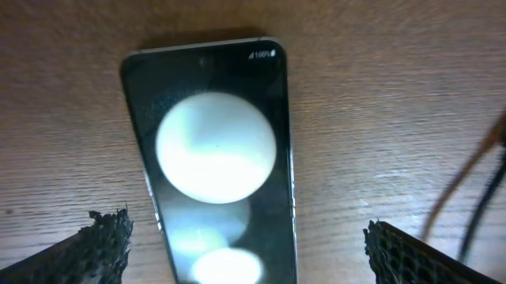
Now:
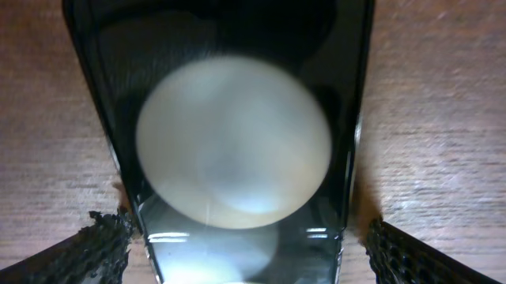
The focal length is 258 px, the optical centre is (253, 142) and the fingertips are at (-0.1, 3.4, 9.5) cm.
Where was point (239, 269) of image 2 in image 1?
[225, 236]
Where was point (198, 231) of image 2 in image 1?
[196, 207]
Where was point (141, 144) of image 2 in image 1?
[159, 146]
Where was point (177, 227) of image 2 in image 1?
[181, 205]
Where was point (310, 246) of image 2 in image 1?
[272, 215]
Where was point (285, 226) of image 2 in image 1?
[256, 202]
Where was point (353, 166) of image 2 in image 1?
[290, 153]
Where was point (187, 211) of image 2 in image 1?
[188, 192]
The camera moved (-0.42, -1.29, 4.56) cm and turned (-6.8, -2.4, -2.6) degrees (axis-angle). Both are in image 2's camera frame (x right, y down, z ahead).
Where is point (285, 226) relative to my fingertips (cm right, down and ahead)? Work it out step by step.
Same point in image 1: (256, 202)
Lens distortion: small
With the camera's turn undone = (256, 202) rotated by (6.8, 2.4, 2.6) degrees = (265, 171)
Disparity in y = 171 − 226 = -55 px
Pixels from centre = 171 − 142 = 29 px
Depth = (focal length × move down − pixels from centre × move ahead) ÷ disparity = (258 × (-1.29) − 29 × 4.56) ÷ (-55) = (-332.82 − 132.24) ÷ (-55) = -465.06 ÷ (-55) = 8.5 cm
Right of the camera = (x − centre x) × depth ÷ focal length = (285 − 253) × 8.5 ÷ 258 = 1.1 cm
Down from the camera = (y − centre y) × depth ÷ focal length = (226 − 142) × 8.5 ÷ 258 = 2.8 cm
Offset = (right, down, depth) − fingertips = (1.1, 2.8, 8.5) − (-0.1, 3.4, 9.5) = (1.2, -0.6, -1.0) cm
Between the fingers? maybe
